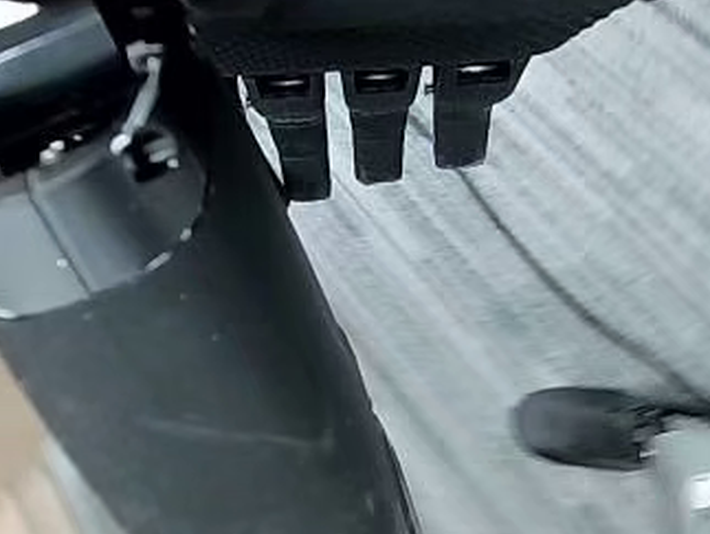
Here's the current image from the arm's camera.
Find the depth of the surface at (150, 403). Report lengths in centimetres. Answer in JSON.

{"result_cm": 7.3}

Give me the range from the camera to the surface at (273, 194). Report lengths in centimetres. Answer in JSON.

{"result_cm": 7.7}

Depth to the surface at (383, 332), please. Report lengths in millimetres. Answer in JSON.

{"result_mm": 663}

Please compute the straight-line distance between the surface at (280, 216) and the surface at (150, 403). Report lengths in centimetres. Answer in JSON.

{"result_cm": 2.6}

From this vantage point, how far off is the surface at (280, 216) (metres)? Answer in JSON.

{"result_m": 0.078}

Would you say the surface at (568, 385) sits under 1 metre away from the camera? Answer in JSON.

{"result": true}

